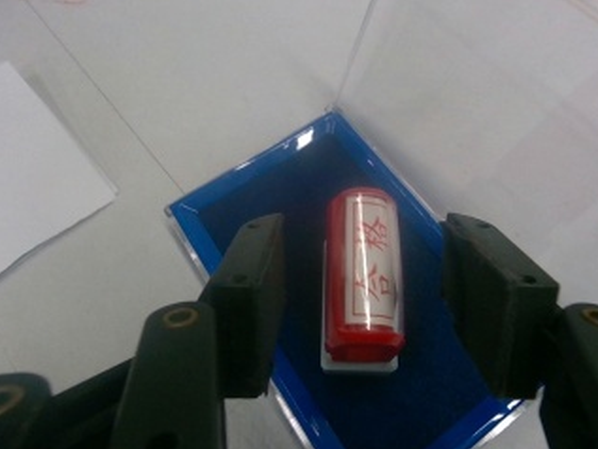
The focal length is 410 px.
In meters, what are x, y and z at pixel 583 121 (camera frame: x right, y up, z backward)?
(0.136, 0.049, -0.185)

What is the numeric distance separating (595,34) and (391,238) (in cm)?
18.6

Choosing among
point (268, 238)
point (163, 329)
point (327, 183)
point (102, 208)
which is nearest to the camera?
point (163, 329)

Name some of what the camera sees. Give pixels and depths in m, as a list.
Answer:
- blue case (240, 191): 0.169 m
- red stamp (363, 274): 0.119 m

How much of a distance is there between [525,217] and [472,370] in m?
0.074

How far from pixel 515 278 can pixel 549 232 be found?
0.385ft

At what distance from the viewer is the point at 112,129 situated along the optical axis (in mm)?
209

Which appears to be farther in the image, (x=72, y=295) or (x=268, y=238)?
(x=72, y=295)

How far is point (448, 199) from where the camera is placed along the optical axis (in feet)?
0.578

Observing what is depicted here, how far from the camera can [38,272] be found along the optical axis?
7.06 inches

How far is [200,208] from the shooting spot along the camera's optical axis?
167 millimetres

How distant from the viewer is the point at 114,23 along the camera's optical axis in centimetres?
24.1

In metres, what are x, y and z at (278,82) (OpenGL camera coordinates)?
(-0.010, 0.073, -0.212)

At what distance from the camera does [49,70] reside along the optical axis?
230mm

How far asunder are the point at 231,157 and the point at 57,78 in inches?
4.44

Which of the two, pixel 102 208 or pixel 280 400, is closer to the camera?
pixel 280 400

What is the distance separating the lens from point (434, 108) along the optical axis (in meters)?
0.196

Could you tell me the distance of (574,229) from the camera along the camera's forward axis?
0.540 ft
